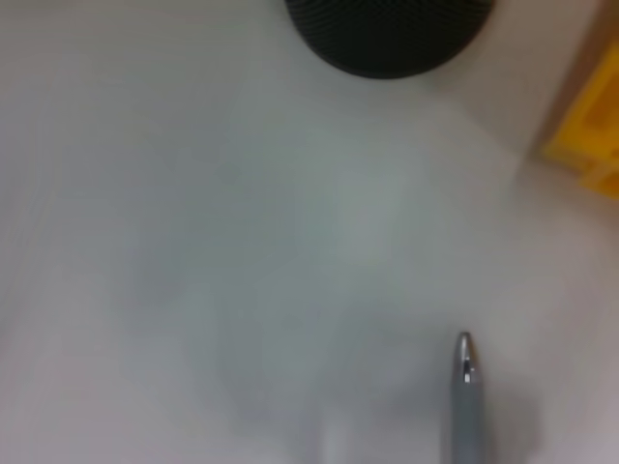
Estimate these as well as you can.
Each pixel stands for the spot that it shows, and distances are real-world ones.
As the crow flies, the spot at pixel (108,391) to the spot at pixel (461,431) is 5.1 inches.
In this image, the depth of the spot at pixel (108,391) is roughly 8.7 inches.
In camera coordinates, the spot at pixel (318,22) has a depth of 7.9 inches.
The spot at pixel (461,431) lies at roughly 7.9 inches from the camera.
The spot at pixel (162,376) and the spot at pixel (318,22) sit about 5.5 inches from each other.
